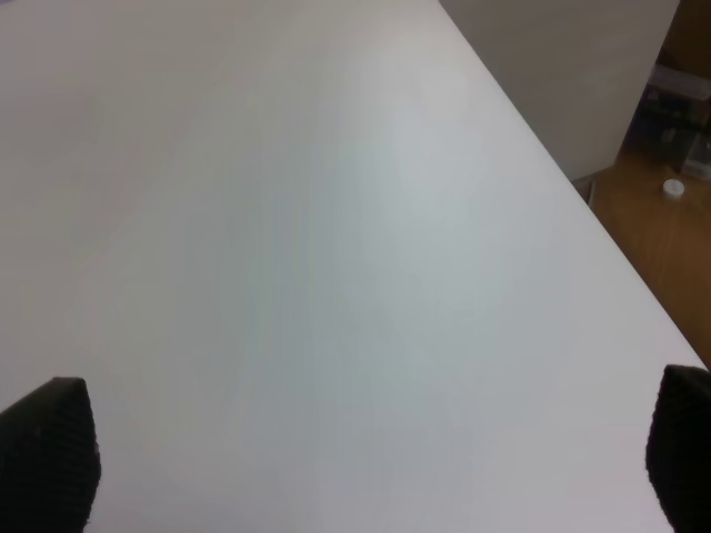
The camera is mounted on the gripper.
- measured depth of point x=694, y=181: 1573 mm.
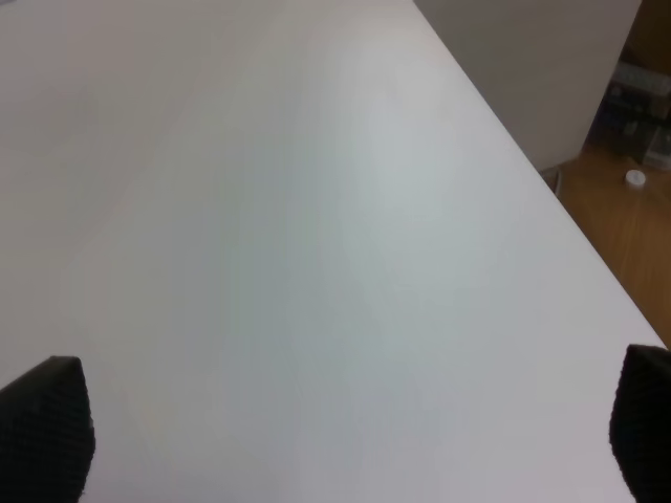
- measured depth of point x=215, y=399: 351 mm.
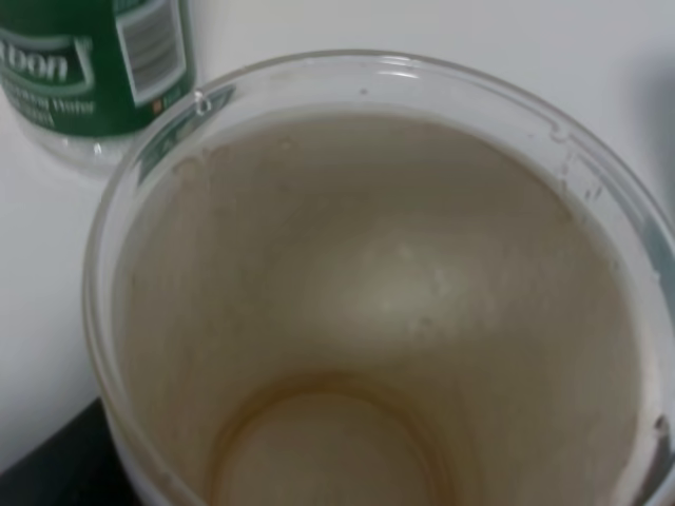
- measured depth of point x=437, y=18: 318 mm.
